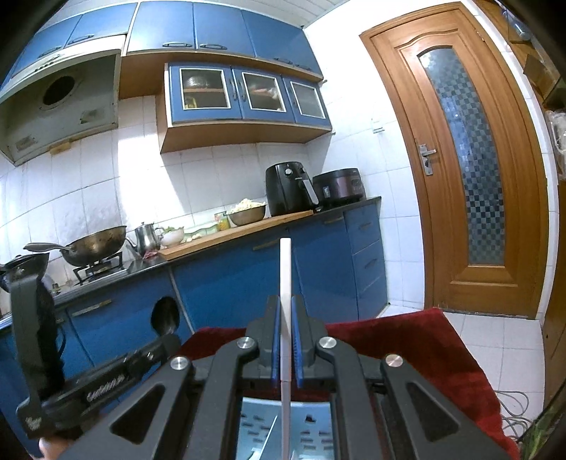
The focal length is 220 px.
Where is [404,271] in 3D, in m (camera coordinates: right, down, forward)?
(0.808, 0.176, 1.290)

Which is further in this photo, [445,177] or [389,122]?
[389,122]

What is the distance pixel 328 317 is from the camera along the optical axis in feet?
3.333

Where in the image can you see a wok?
[96, 244]

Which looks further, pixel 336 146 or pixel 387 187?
pixel 336 146

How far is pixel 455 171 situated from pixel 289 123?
3.246ft

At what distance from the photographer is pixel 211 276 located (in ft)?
2.177

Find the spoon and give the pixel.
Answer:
(165,318)

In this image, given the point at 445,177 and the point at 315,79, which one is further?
the point at 315,79

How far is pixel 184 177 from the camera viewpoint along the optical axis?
41.90 inches

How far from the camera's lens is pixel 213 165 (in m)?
1.165

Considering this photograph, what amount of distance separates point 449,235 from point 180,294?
135.1cm

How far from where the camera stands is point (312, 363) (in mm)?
73

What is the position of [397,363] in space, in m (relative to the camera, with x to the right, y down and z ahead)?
(0.042, 0.044, 0.063)

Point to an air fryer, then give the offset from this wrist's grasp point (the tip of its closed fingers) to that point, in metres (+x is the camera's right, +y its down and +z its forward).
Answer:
[288, 188], offset (0.026, -0.335, 0.971)

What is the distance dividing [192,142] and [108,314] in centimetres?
93.4

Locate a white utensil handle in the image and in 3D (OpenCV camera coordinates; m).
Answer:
(285,269), at (0.001, 0.014, 0.130)

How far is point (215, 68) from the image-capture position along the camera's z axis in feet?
2.686

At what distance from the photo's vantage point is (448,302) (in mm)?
1061

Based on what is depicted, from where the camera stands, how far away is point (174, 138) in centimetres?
86.1

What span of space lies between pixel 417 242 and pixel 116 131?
1.881 m
